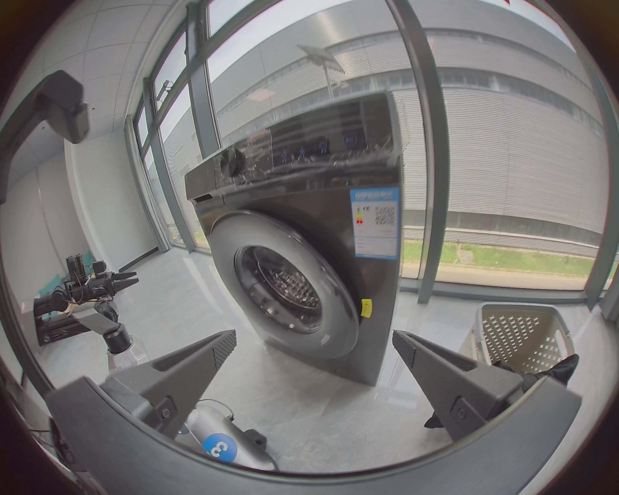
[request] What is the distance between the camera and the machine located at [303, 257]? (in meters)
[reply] Maybe 0.280 m.
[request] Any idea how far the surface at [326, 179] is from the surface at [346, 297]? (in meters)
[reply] I'd say 0.186 m.
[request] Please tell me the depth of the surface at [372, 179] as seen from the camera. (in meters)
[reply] Maybe 0.200 m.
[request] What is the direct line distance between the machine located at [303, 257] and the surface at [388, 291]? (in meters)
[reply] About 0.161 m.
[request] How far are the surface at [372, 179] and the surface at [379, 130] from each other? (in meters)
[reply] Approximately 0.062 m.
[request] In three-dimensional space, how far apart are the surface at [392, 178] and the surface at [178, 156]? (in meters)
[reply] My estimate is 2.367 m.
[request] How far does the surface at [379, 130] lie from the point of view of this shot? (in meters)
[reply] Depth: 0.163 m.
